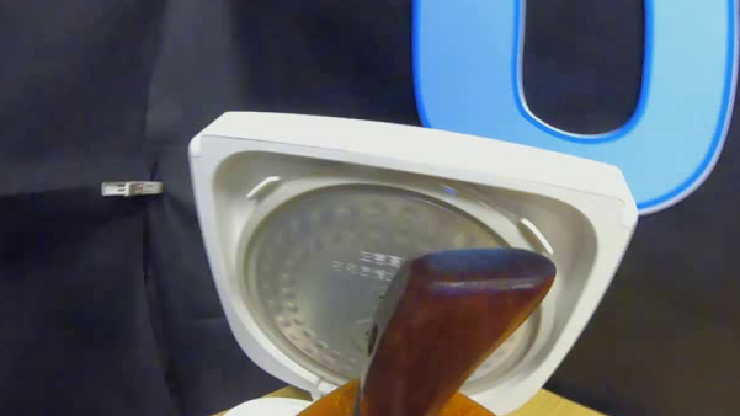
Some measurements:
Operator: Figure out whether the surface at (x=392, y=236) or the surface at (x=271, y=48) is nearer the camera.
Robot: The surface at (x=392, y=236).
Operator: How far is the surface at (x=160, y=368) from where the picture was taken?
Robot: About 27.0 inches.
Operator: Give the 3D distance separating the surface at (x=271, y=48) and the surface at (x=160, y=368).
Robot: About 28.5 inches.
Operator: Give me the depth of the surface at (x=510, y=91).
Robot: About 12.3 inches.
Operator: The surface at (x=446, y=358) is how far from the camera?
Robot: About 3.0 inches.
